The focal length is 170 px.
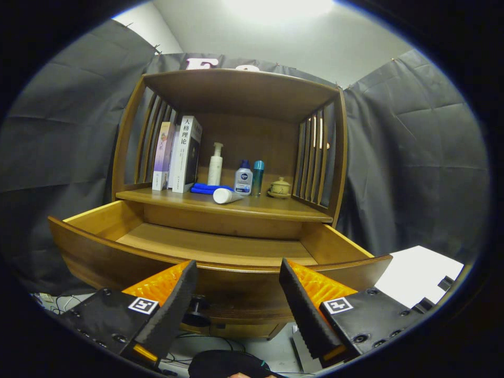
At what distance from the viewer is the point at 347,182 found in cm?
99.8

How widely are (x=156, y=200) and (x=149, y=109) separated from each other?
0.34 metres

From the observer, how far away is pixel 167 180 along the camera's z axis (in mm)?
506

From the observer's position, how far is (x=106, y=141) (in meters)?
0.65

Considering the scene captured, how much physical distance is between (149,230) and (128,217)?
0.07 m

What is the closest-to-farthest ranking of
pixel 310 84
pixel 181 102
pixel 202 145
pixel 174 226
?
pixel 310 84
pixel 174 226
pixel 181 102
pixel 202 145

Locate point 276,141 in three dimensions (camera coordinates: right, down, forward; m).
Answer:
(0.103, -0.227, 0.689)

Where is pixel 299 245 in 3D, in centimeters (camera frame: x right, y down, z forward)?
(13.7, 18.4, 45.3)

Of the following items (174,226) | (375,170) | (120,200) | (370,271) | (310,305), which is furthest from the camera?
(375,170)

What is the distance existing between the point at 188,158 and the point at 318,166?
1.298ft

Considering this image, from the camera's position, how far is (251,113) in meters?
0.64

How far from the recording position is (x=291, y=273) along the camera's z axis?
11.2 centimetres

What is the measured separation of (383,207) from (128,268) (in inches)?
46.68

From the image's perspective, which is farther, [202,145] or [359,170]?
[359,170]

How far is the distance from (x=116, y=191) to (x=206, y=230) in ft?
0.90

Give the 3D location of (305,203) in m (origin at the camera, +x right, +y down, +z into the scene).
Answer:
(0.173, 0.055, 0.542)

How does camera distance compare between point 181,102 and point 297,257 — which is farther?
point 181,102

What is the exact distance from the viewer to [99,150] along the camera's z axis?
611 mm

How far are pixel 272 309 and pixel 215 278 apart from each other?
8.1 cm

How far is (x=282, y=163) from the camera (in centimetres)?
69.5

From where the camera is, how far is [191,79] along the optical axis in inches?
14.43

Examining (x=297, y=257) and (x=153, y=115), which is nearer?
(x=297, y=257)

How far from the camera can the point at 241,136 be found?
0.68 metres
